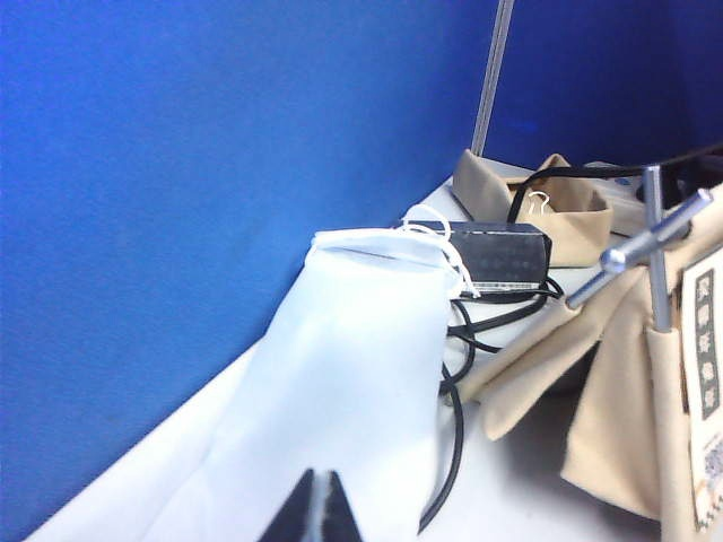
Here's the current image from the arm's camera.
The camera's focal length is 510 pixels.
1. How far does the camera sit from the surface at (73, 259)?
7.7 in
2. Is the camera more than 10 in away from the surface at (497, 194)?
Yes
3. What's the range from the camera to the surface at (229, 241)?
10.7 in
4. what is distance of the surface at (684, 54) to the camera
18.9 in
